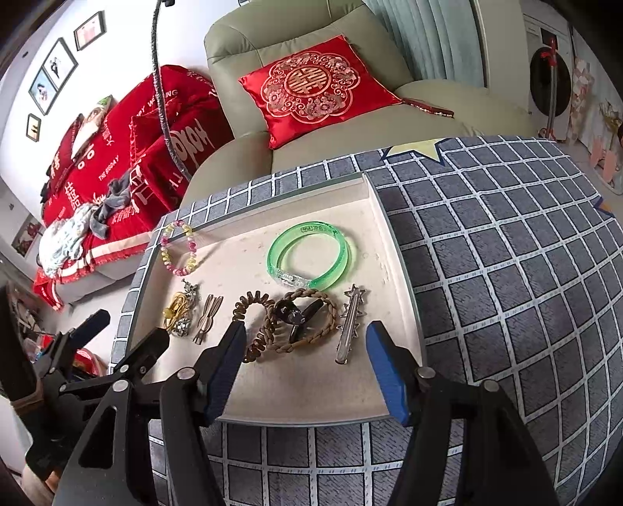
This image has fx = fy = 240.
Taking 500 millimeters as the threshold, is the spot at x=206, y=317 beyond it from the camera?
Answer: Nope
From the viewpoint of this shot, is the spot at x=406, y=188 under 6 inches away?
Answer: Nope
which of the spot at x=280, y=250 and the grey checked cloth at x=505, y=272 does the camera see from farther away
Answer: The spot at x=280, y=250
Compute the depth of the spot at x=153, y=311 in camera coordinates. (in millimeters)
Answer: Around 259 millimeters
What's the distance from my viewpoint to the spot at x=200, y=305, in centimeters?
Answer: Around 24.3 centimeters
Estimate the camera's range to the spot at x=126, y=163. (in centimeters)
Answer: Around 112.2 centimeters
